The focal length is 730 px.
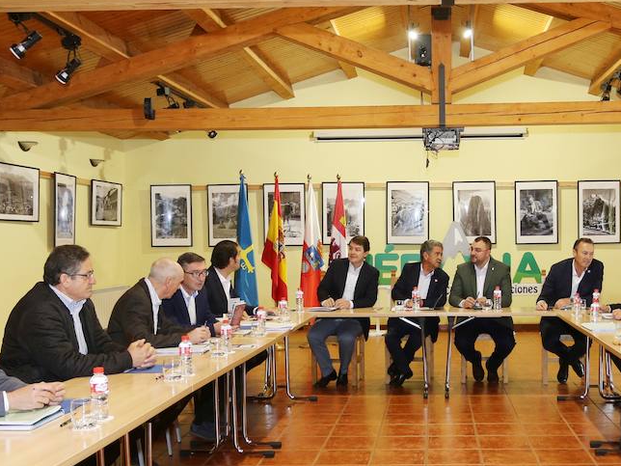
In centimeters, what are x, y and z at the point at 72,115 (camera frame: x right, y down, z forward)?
(-235, -119, 799)

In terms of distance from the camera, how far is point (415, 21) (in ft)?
28.9

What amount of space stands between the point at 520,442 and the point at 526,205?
234 inches

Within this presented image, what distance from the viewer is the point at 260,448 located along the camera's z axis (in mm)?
4875

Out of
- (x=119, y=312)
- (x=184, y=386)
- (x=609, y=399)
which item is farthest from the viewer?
(x=609, y=399)

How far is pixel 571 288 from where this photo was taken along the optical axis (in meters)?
6.75

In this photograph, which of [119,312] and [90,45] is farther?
[90,45]

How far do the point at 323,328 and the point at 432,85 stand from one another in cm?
283

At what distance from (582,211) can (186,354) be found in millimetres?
7642

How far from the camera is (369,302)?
7.23 m

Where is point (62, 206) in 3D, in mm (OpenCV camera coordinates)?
(-2884, -302, 9385)

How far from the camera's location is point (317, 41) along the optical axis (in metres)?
7.57

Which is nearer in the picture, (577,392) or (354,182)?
(577,392)

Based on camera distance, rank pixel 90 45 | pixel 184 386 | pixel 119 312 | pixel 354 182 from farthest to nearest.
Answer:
pixel 354 182, pixel 90 45, pixel 119 312, pixel 184 386

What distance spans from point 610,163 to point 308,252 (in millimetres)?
4539

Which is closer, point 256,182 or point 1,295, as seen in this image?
point 1,295

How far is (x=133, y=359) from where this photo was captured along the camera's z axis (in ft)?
12.9

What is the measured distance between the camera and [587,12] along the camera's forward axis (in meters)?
6.95

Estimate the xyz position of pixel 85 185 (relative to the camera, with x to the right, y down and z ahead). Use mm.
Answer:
(-2811, -598, 10052)

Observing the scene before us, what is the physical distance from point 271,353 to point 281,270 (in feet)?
7.49

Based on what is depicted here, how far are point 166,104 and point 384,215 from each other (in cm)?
325

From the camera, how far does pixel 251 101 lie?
10838 mm

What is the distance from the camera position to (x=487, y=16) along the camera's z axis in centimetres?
874
